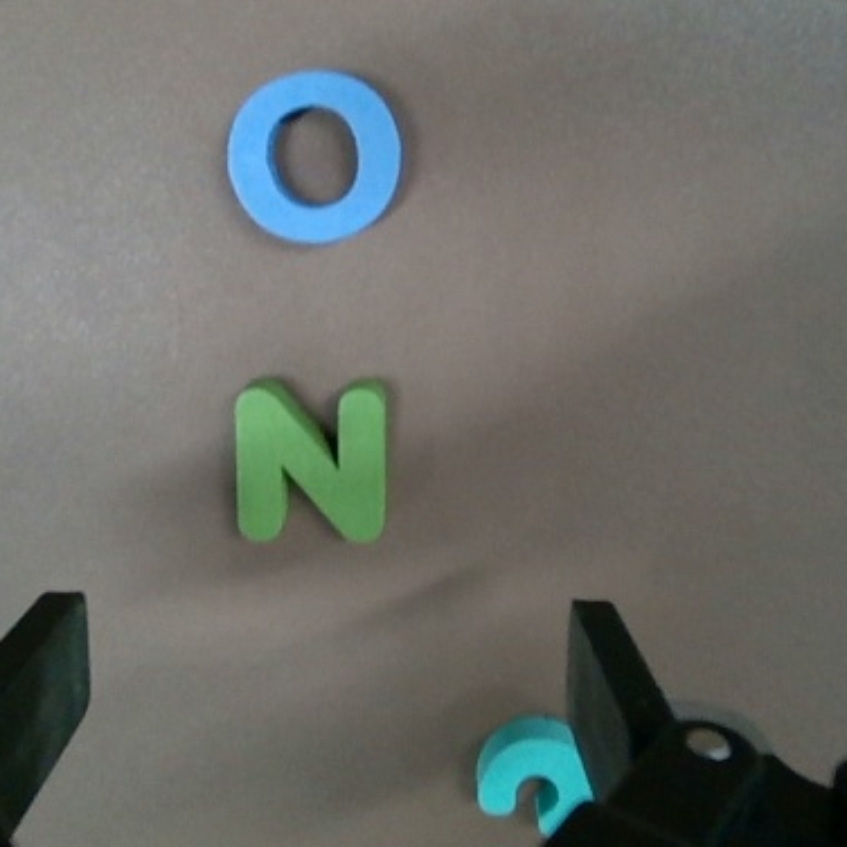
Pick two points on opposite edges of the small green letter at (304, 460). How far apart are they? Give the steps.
Real size ≈ 3.0 cm
Edges: (236, 459), (385, 462)
Size in pixels = sqrt((385 - 236)^2 + (462 - 459)^2) = 149 px
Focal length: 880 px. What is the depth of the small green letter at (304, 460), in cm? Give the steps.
Distance = focal length * real size / size in pixels = 880 * 3.0 / 149 = 17.7 cm
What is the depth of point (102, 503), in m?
0.18
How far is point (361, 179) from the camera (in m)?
0.17
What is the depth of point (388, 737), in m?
0.19
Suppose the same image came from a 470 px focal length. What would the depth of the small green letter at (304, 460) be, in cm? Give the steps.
Distance = focal length * real size / size in pixels = 470 * 3.0 / 149 = 9.5 cm
